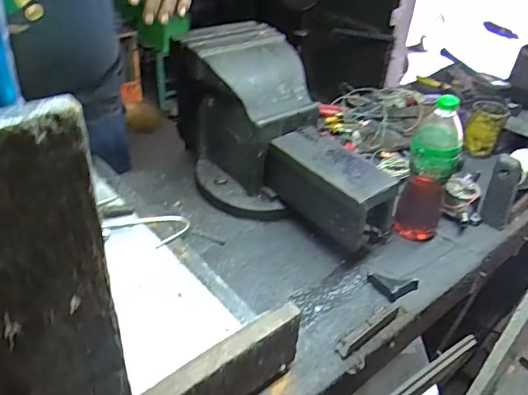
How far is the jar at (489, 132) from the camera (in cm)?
112.4
